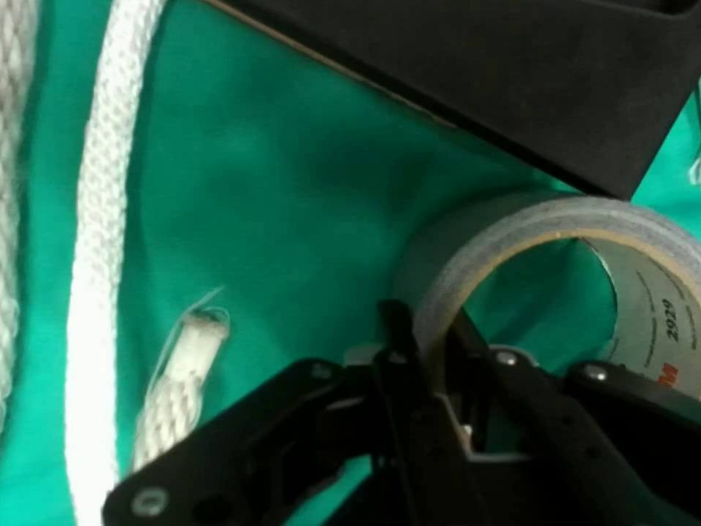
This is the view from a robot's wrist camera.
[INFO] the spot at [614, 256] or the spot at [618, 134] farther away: the spot at [614, 256]
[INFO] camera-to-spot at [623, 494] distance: 8 centimetres
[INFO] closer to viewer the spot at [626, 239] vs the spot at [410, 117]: the spot at [626, 239]
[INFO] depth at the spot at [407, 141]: 18 centimetres
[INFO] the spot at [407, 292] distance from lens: 16 centimetres
